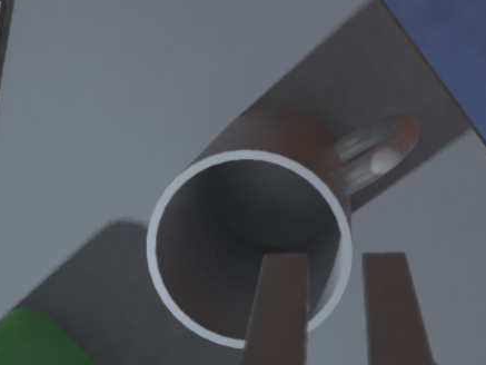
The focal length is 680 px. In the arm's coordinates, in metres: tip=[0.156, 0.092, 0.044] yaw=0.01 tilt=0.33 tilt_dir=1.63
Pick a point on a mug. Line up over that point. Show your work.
Mug: at (265, 214)
Where the gripper would land: (338, 173)
Error right in the image ~ -0.036 m
Error up in the image ~ -0.039 m
Image right, in the arm's axes = (cos(yaw), sin(yaw)) = (cos(0.01), sin(0.01)) = (1.000, 0.010)
Image up, in the arm's axes = (-sin(yaw), cos(yaw)) = (-0.010, 1.000)
Move = error right * image right + error up * image up = -0.036 * (1.000, 0.010) + (-0.039) * (-0.010, 1.000) = (-0.036, -0.039) m
Goal = tip + move = (0.156, 0.092) + (-0.036, -0.039) = (0.120, 0.053) m
Length of the move = sqrt((-0.036)**2 + (-0.039)**2) = 0.053 m
Lined up before the move (within 0.02 m)? 0.053 >= 0.02, so no
